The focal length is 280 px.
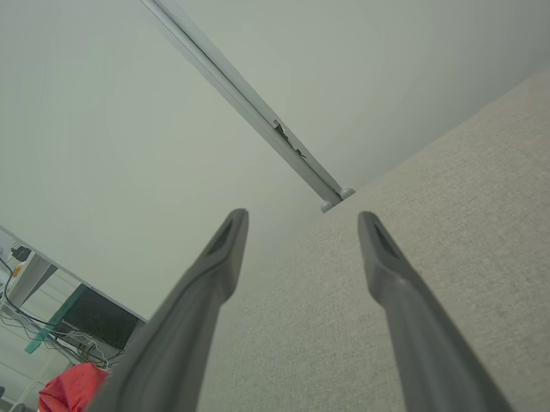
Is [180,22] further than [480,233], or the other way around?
[180,22]

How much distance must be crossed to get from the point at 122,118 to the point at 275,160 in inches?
16.04

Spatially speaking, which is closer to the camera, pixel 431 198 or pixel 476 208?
pixel 476 208

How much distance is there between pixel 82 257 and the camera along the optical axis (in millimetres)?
1100

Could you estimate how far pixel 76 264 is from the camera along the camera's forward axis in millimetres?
1129

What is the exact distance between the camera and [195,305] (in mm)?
72

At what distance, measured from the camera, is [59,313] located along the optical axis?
1.935 meters

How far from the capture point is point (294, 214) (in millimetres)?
829

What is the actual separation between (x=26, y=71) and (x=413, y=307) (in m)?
1.000

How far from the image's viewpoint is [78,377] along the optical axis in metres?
0.506

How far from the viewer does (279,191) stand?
0.794m

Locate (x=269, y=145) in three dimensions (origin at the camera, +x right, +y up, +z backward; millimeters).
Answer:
(-14, 158, -722)

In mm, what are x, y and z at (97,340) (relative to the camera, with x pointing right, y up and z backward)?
(-1196, -910, -1987)

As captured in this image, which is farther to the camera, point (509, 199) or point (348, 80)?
point (348, 80)

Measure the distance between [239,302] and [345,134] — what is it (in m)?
0.456

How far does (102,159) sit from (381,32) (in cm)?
79.1

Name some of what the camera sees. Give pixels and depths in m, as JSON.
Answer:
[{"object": "garment", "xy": [74, 388], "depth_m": 0.492}]

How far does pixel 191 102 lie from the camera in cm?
70.0
